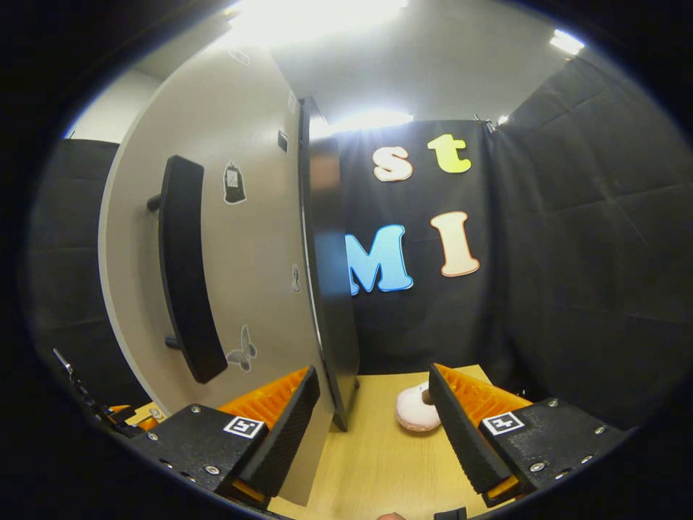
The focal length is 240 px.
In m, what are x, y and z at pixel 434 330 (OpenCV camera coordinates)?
(0.111, 0.103, 0.267)

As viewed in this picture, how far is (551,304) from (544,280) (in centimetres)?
3.2

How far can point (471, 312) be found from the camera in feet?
0.838

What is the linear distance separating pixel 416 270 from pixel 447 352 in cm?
13.4

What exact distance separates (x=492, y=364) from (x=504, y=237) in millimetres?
198

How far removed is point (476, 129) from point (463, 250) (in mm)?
253

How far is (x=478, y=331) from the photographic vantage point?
25.1 centimetres

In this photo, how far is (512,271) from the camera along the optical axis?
0.232 metres

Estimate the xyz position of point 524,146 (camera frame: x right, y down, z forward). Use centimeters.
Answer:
(22.3, -17.3, 19.6)

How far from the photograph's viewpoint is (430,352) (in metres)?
0.268

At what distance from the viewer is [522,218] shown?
8.60 inches

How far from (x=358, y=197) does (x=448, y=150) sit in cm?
16.8

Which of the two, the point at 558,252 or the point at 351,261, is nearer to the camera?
the point at 558,252

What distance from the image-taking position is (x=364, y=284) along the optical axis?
11.41 inches

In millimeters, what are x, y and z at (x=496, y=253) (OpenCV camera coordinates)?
(192, -10, 252)

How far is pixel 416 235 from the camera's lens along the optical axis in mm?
286

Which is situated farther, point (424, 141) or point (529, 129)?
point (424, 141)

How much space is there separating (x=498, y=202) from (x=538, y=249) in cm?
10.1

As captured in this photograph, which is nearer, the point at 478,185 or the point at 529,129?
the point at 529,129

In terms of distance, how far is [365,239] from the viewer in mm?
299

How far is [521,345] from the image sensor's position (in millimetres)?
202
